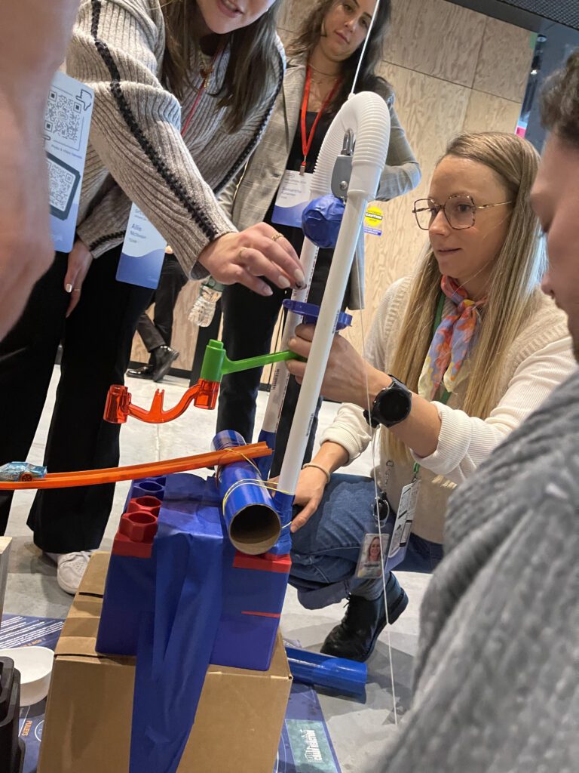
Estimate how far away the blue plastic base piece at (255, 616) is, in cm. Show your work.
Opposite edges: (270, 553), (252, 670)
Actual span ≈ 14.7 cm
Apparent span = √((270 - 252)² + (670 - 553)²) = 118 px
Focal length ≈ 630 px
Distance from the camera = focal length · actual span / apparent span = 630 · 14.7 / 118 = 78.5 cm
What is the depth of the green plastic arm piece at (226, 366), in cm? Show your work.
Opposite edges: (206, 345), (297, 358)
Actual span ≈ 11.8 cm
Apparent span = √((297 - 206)² + (358 - 345)²) = 92 px
Distance from the camera = focal length · actual span / apparent span = 630 · 11.8 / 92 = 80.8 cm
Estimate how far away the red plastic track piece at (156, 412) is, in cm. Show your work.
Opposite edges: (104, 407), (217, 398)
Actual span ≈ 14.5 cm
Apparent span = √((217 - 104)² + (407 - 398)²) = 113 px
Distance from the camera = focal length · actual span / apparent span = 630 · 14.5 / 113 = 80.8 cm
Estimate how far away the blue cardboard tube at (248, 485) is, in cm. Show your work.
Opposite edges: (234, 431), (257, 555)
Actual span ≈ 15.1 cm
Apparent span = √((257 - 234)² + (555 - 431)²) = 126 px
Distance from the camera = focal length · actual span / apparent span = 630 · 15.1 / 126 = 75.5 cm
